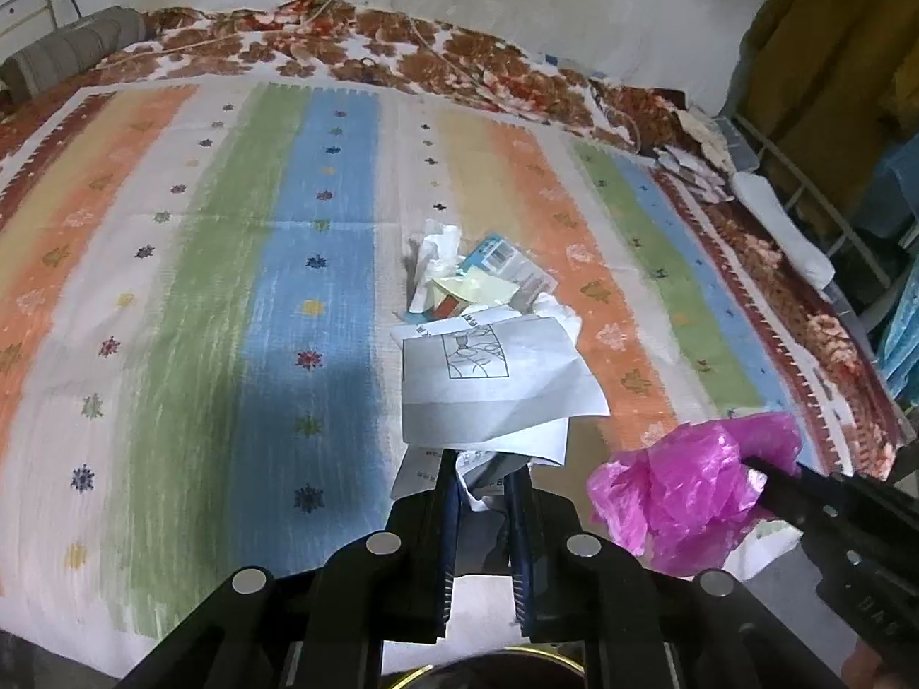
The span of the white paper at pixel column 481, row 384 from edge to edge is 0.050 m.
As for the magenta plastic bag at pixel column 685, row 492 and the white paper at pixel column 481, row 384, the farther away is the magenta plastic bag.
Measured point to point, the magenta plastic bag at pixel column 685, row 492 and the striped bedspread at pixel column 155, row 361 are 0.379 m apart.
